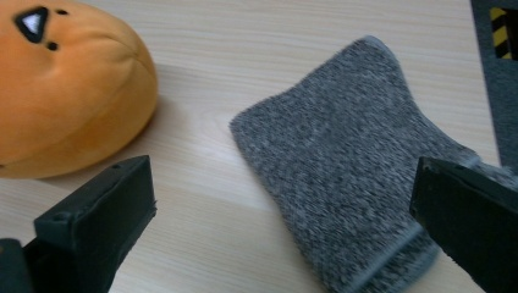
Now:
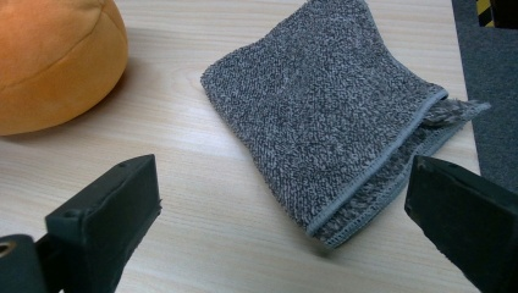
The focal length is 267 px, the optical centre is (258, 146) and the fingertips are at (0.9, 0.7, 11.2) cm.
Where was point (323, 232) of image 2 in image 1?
out of view
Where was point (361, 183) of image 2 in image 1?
[392, 252]
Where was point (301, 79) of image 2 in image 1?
[330, 134]
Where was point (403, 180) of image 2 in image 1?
[436, 251]
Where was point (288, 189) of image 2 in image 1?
[318, 253]
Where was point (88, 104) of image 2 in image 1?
[120, 145]
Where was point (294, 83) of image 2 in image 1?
[323, 136]
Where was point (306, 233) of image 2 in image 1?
out of view
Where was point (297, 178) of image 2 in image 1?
[327, 242]
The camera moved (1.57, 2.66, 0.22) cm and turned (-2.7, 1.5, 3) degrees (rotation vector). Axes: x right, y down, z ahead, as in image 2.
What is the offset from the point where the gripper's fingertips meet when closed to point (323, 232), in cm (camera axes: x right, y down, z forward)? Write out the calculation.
Same point in image 1: out of view, so can't triangulate
Estimated depth ≈ 13.9 cm
Right of the camera = (x − centre x) × depth / focal length = (323 − 258) × 13.9 / 267 = 3.4 cm
Down from the camera = (y − centre y) × depth / focal length = (232 − 146) × 13.9 / 267 = 4.5 cm
Offset = (right, down, depth) − fingertips = (3.4, 4.5, 13.9) − (0.9, 0.7, 11.2) = (2.5, 3.8, 2.7) cm
Between the fingers? no
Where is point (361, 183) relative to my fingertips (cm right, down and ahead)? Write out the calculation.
Same point in image 1: (392, 252)
Lens distortion: small
Without the rotation = (392, 252) rotated by (2.7, -1.5, -3) degrees = (386, 230)
Shift in y = 230 − 183 = 47 px
Pixels from centre = 230 − 146 = 84 px
Depth = (focal length × move down − pixels from centre × move ahead) / shift = (267 × 2.66 − 84 × 0.22) / 47 = (710.22 − 18.48) / 47 = 691.74 / 47 = 14.7 cm
Right of the camera = (x − centre x) × depth / focal length = (361 − 258) × 14.7 / 267 = 5.7 cm
Down from the camera = (y − centre y) × depth / focal length = (183 − 146) × 14.7 / 267 = 2.0 cm
Offset = (right, down, depth) − fingertips = (5.7, 2.0, 14.7) − (0.9, 0.7, 11.2) = (4.8, 1.3, 3.5) cm
Between the fingers? no
